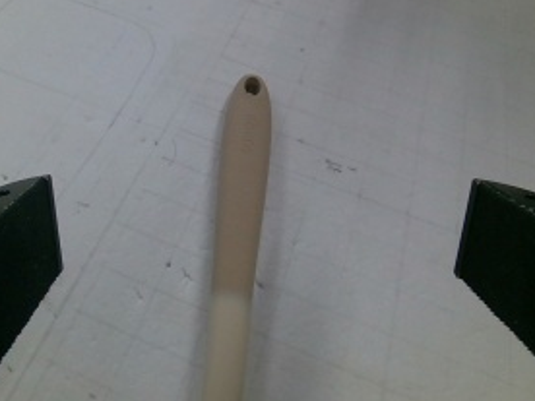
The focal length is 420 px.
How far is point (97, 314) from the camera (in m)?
0.161
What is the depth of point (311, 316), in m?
0.169
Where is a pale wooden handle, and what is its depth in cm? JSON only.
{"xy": [247, 124], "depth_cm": 20.0}
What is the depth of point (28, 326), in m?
0.156
